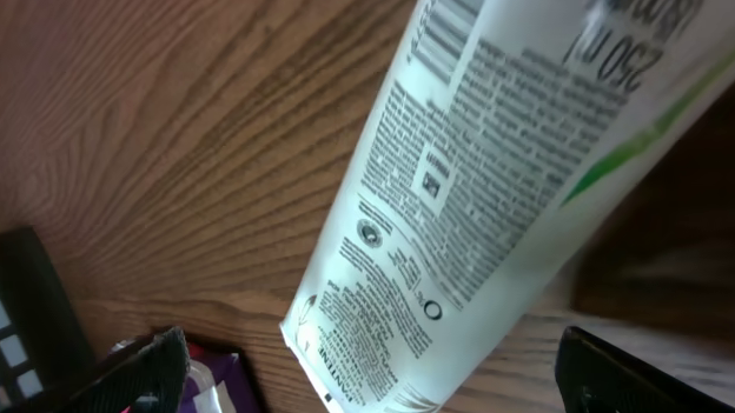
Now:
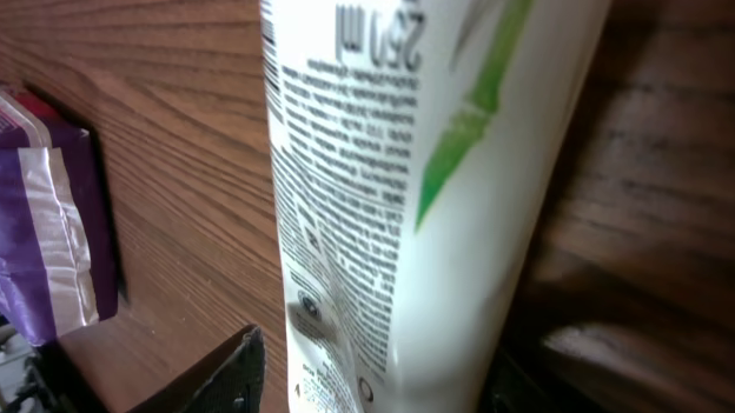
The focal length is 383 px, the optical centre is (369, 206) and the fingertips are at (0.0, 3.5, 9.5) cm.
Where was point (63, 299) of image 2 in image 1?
out of view
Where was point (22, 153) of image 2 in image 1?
[197, 401]
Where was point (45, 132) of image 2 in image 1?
[206, 371]
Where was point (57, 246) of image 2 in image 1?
out of view
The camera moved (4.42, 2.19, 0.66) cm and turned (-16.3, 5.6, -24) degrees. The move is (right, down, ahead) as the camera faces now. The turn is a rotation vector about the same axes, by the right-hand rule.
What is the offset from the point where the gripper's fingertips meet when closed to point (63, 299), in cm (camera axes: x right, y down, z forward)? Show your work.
Match in image 1: out of view, so can't triangulate
Depth ≈ 22.2 cm
Right of the camera ≈ -18.0 cm
Down from the camera ≈ 5.5 cm
Offset = (right, down, depth) − fingertips = (-18.0, 5.5, 22.2) − (0.0, 3.5, 9.5) = (-18.0, 2.0, 12.7) cm
Between the fingers? no
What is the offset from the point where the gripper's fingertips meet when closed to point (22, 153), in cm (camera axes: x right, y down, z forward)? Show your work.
Match in image 1: (197, 401)
Lens distortion: small
Without the rotation = (197, 401) rotated by (16.3, -5.6, 24) degrees = (122, 198)
Parallax in x = 122 − 22 = 100 px
Pixels from centre = 122 − 369 = -247 px
Depth = (focal length × move right − pixels from centre × move ahead) ÷ parallax = (383 × 4.42 − (-247) × 0.66) ÷ 100 = (1692.86 − (-163.02)) ÷ 100 = 1855.88 ÷ 100 = 18.6 cm
Right of the camera ≈ -17.1 cm
Down from the camera ≈ -2.6 cm
Offset = (right, down, depth) − fingertips = (-17.1, -2.6, 18.6) − (0.0, 3.5, 9.5) = (-17.1, -6.1, 9.1) cm
Between the fingers? no
